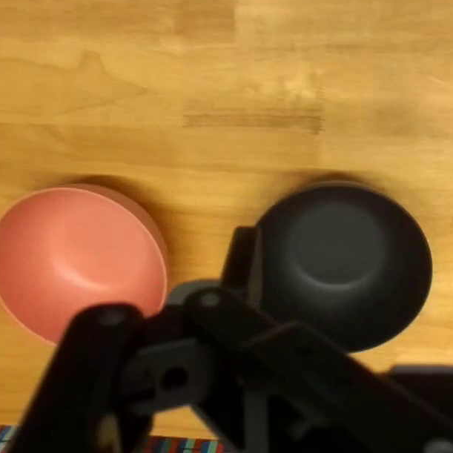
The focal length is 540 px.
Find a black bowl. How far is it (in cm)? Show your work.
Position in the image: (346, 250)
Edge pixels: (257, 225), (425, 299)
Span in the image = sqrt((425 - 257)**2 + (299 - 225)**2) = 184 px
Physical span ~ 17.6 cm
Depth = focal length * physical span / span in the image = 540 * 17.6 / 184 = 51.7 cm
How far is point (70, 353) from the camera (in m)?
0.096
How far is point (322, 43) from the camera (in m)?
0.490
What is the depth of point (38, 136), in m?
0.537
